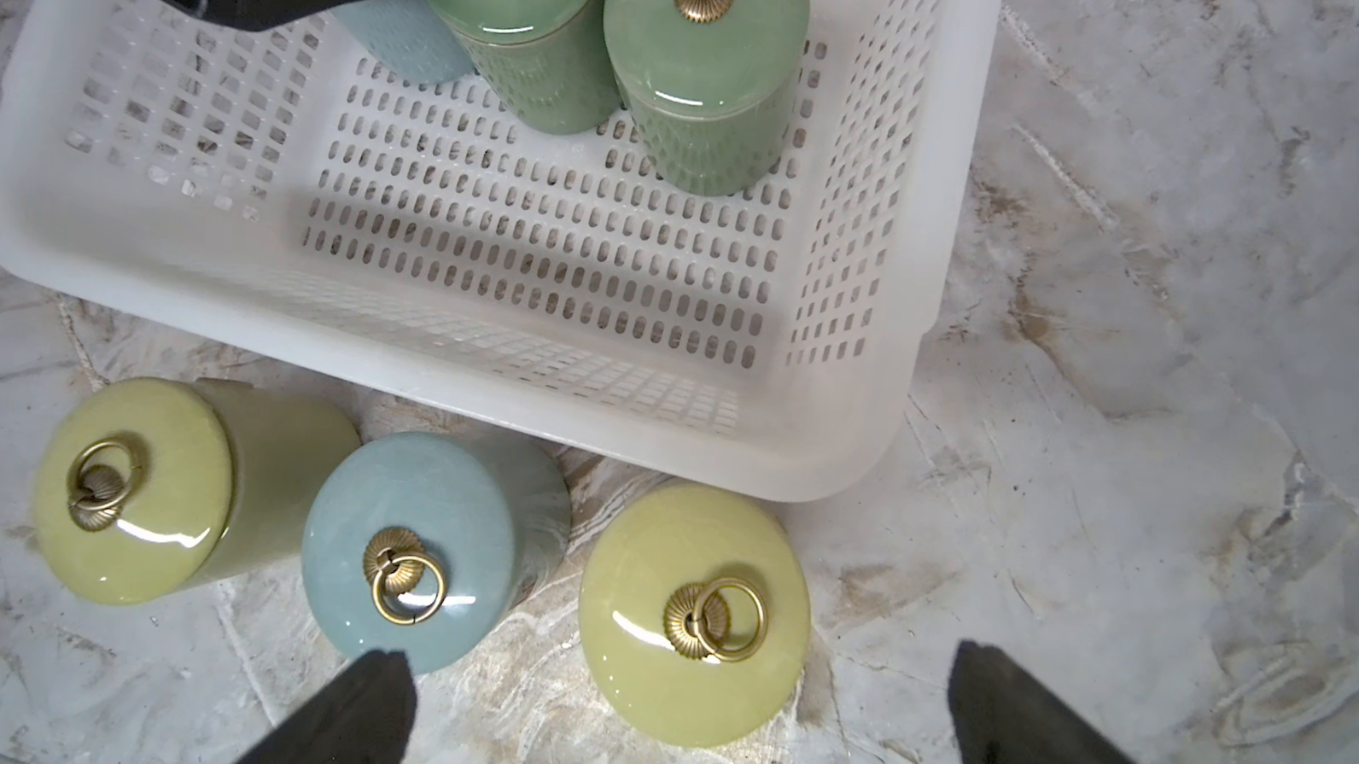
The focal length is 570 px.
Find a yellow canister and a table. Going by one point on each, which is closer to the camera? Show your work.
Yellow canister: at (693, 551), depth ~ 19.2 cm
Table: at (1207, 286), depth ~ 28.0 cm
Compare the depths: 19.2 < 28.0
Closer: yellow canister
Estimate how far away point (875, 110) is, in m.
0.244
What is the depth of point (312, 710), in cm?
7.8
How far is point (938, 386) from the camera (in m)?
0.283
